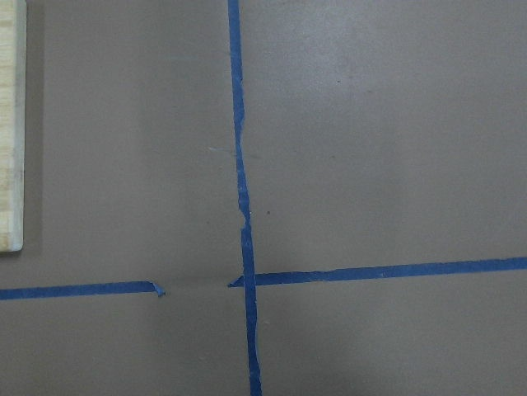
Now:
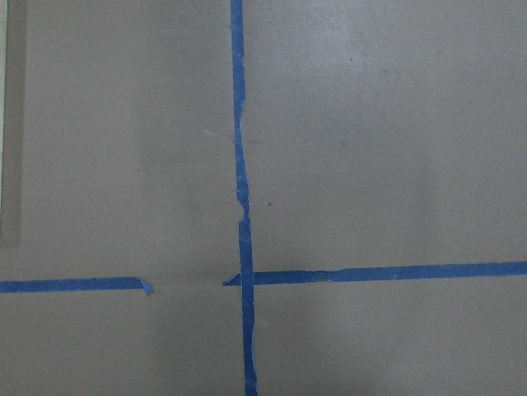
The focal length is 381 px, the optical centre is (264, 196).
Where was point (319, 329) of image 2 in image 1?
[315, 324]
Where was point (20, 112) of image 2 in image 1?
[39, 133]
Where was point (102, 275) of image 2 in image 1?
[118, 279]
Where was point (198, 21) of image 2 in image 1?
[200, 48]
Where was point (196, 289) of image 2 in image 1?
[203, 290]
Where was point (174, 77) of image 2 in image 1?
[179, 99]
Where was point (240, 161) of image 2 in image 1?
[241, 174]
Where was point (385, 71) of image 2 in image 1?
[369, 91]
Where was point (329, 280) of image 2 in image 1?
[323, 279]
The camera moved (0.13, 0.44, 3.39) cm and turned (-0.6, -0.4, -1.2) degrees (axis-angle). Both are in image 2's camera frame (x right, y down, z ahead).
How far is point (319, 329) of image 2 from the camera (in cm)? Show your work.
Match in image 1: (315, 324)
Lens distortion: small
With the camera's turn undone = (315, 324) rotated by (0.6, 0.4, 1.2) degrees = (315, 321)
Shift in y = 321 − 329 = -8 px, too small to triangulate
Depth by eye ≈ 29.4 cm
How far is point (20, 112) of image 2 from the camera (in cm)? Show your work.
Match in image 1: (39, 133)
Lens distortion: small
With the camera's turn undone = (39, 133) rotated by (0.6, 0.4, 1.2) degrees = (44, 124)
Shift in x = 44 − 20 = 24 px
Pixels from centre = 44 − 264 = -220 px
Depth = (focal length × move right − pixels from centre × move ahead) / shift = (381 × 0.13 − (-220) × 3.39) / 24 = (49.53 − (-745.8)) / 24 = 795.33 / 24 = 33.1 cm
